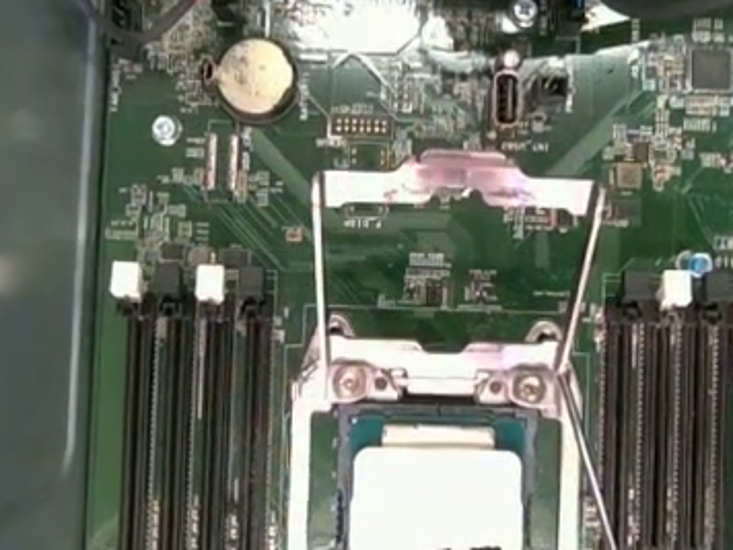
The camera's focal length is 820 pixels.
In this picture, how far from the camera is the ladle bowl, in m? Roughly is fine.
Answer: Ladle bowl not visible
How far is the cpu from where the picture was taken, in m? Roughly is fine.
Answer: 0.21
